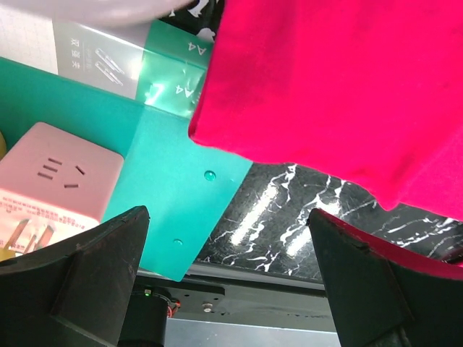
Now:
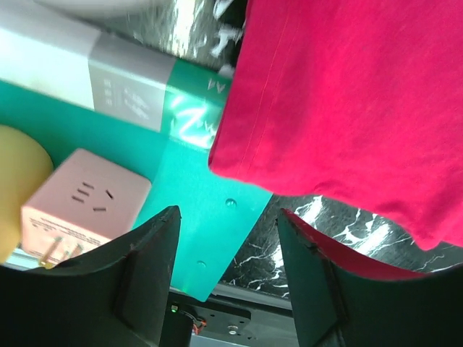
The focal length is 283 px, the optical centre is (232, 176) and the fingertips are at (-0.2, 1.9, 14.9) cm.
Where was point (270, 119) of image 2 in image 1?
[255, 83]
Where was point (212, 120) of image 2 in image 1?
[193, 85]
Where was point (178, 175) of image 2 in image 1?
[154, 147]
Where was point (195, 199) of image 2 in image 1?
[172, 173]
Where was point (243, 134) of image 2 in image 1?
[227, 99]
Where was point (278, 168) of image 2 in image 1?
[261, 135]
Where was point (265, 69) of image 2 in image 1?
[250, 29]
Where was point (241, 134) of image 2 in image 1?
[225, 98]
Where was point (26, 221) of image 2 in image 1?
out of view
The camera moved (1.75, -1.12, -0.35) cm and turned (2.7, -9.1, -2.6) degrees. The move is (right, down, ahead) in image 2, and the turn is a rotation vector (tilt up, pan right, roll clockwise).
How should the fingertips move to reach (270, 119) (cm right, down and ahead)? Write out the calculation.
Same point in image 1: (255, 83)
Lens distortion: small
Corrected for the turn = (255, 83) rotated by (-2.7, 9.1, 2.6) degrees = (305, 97)
Parallax in x = 305 - 270 = 35 px
Pixels from centre = 305 - 232 = 73 px
Depth = (focal length * move right - pixels from centre * move ahead) / parallax = (283 * 1.75 - 73 * (-0.35)) / 35 = (495.25 - (-25.55)) / 35 = 520.8 / 35 = 14.9 cm
Right of the camera = (x - centre x) * depth / focal length = (270 - 232) * 14.9 / 283 = 2.0 cm
Down from the camera = (y - centre y) * depth / focal length = (119 - 176) * 14.9 / 283 = -3.0 cm
Offset = (right, down, depth) - fingertips = (2.0, -3.0, 14.9) - (-0.2, 1.9, 14.9) = (2.2, -4.9, 0.0) cm
Between the fingers? no
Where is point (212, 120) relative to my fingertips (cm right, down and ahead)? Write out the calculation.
Same point in image 1: (193, 85)
Lens distortion: small
Corrected for the turn = (193, 85) rotated by (-2.7, 9.1, 2.6) degrees = (242, 100)
Parallax in x = 242 - 212 = 30 px
Pixels from centre = 242 - 232 = 10 px
Depth = (focal length * move right - pixels from centre * move ahead) / parallax = (283 * 1.75 - 10 * (-0.35)) / 30 = (495.25 - (-3.5)) / 30 = 498.75 / 30 = 16.6 cm
Right of the camera = (x - centre x) * depth / focal length = (212 - 232) * 16.6 / 283 = -1.2 cm
Down from the camera = (y - centre y) * depth / focal length = (120 - 176) * 16.6 / 283 = -3.3 cm
Offset = (right, down, depth) - fingertips = (-1.2, -3.3, 16.6) - (-0.2, 1.9, 14.9) = (-1.0, -5.2, 1.7) cm
Between the fingers? no
